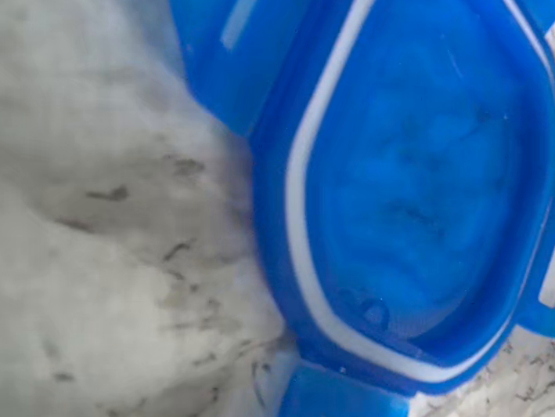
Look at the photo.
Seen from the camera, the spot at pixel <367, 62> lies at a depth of 8.5 centimetres.
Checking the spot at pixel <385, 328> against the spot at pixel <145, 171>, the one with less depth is the spot at pixel <145, 171>.
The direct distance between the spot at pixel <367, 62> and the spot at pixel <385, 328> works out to 4.4 centimetres.
